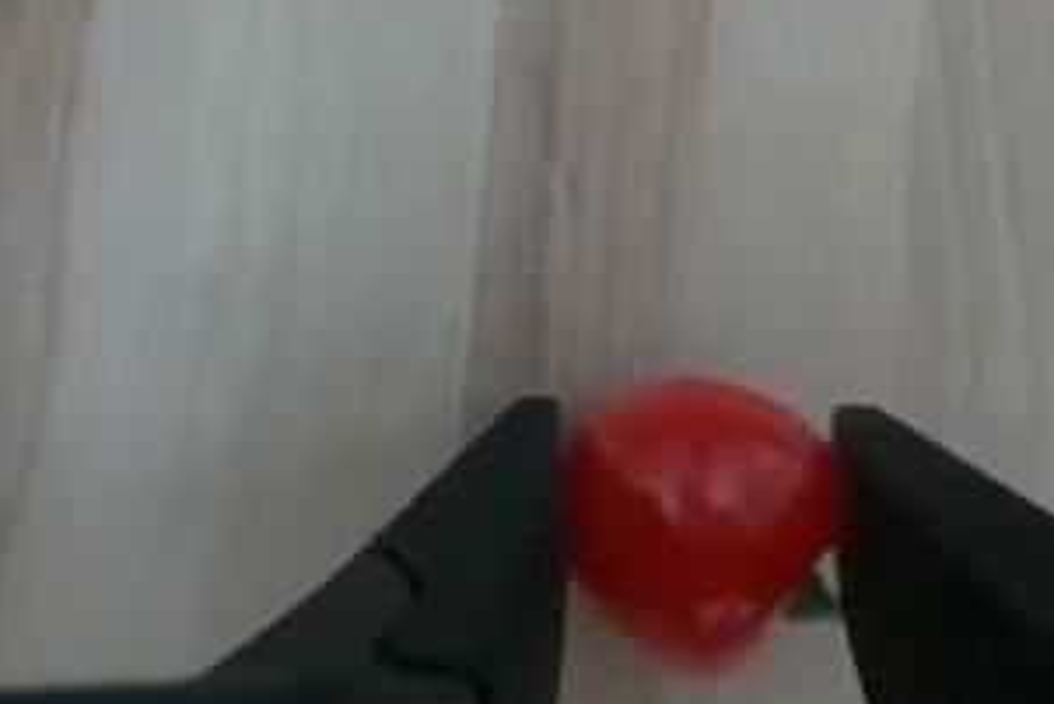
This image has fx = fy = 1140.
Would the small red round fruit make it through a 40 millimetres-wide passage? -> Yes
